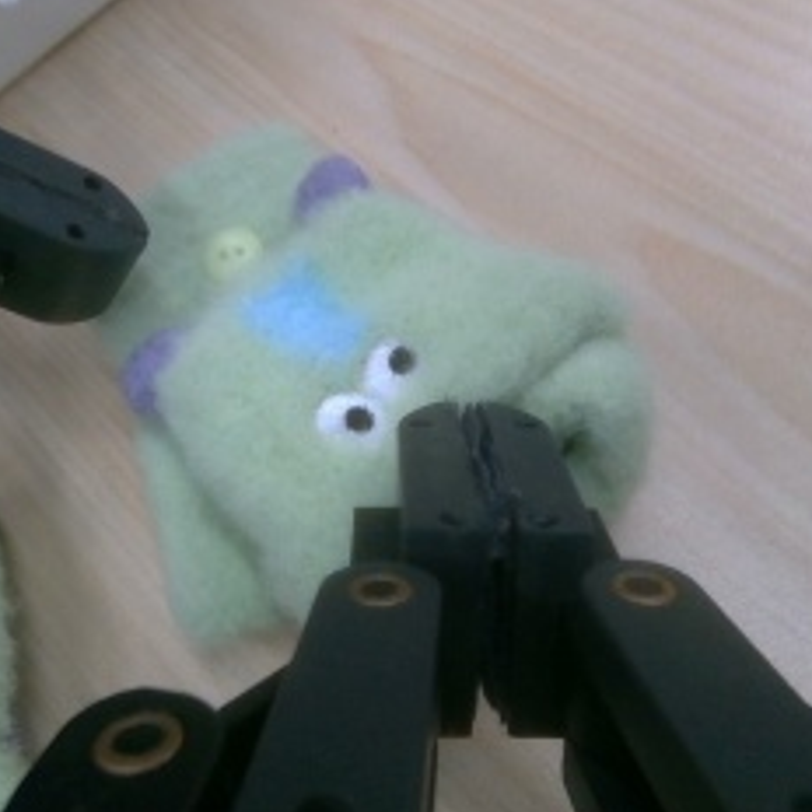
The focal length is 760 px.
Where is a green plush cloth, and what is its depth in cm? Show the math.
Pixel: (316, 313)
Edge pixels: (142, 417), (593, 275)
Size in pixels = √((593 - 142)² + (417 - 275)²) = 473 px
True size ≈ 7.2 cm
Depth = focal length × true size / size in pixels = 760 × 7.2 / 473 = 11.6 cm
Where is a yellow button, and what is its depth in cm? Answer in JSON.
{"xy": [232, 250], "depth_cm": 14.5}
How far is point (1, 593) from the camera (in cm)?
12.9
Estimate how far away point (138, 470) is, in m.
0.15
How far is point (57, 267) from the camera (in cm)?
12.5
